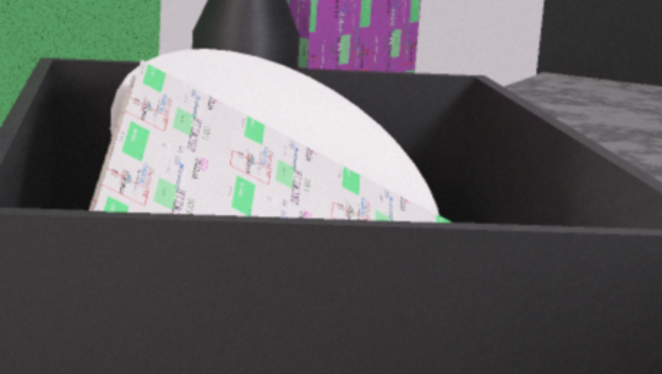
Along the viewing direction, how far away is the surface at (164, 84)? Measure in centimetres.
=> 66.1 cm
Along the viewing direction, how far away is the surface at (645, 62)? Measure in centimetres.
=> 211.4 cm
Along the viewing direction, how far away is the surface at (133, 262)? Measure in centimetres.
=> 46.8 cm
